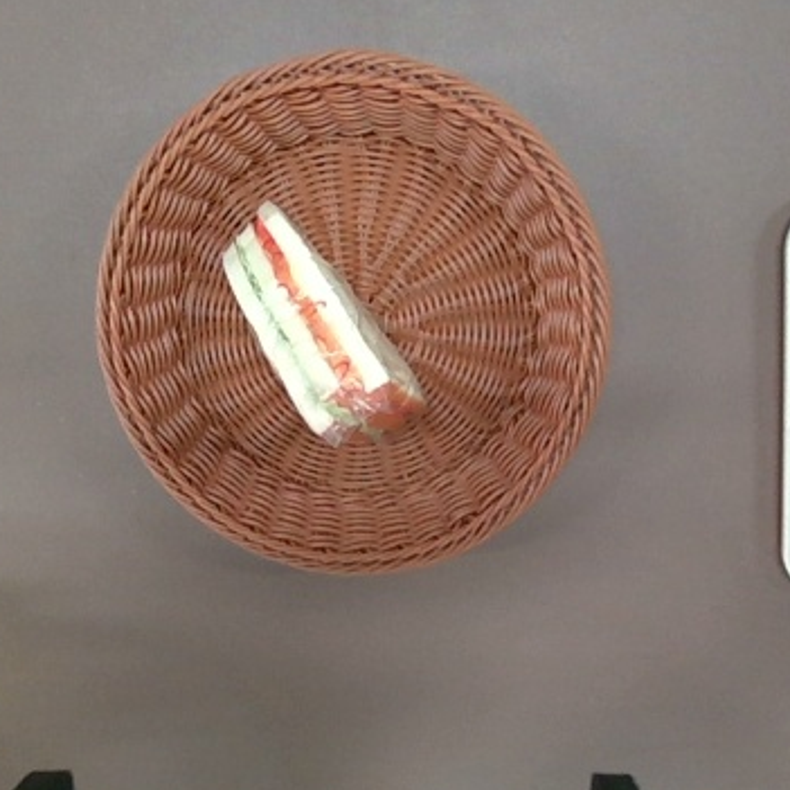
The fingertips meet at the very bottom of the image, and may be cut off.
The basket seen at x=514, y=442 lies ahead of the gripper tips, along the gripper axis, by 39 cm.
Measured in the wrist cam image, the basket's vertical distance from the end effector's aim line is 3 cm up.
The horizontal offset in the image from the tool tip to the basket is 8 cm right.
